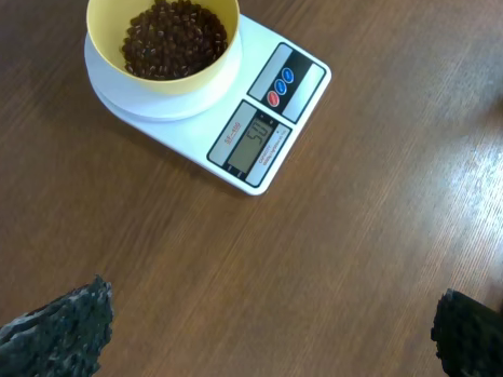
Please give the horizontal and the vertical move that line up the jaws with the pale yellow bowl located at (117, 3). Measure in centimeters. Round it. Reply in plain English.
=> Move the gripper 14cm left and 8cm up.
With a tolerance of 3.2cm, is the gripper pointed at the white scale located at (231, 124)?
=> Nope
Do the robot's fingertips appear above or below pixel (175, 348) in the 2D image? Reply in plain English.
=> The robot's fingertips appear above pixel (175, 348) in the 2D image.
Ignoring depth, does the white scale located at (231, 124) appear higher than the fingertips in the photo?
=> Yep.
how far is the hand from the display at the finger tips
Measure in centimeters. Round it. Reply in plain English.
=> 25cm, roughly.
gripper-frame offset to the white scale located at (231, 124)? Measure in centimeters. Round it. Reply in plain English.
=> Shift 4cm left, 2cm down and 25cm forward.
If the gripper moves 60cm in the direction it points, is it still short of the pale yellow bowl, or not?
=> Nope
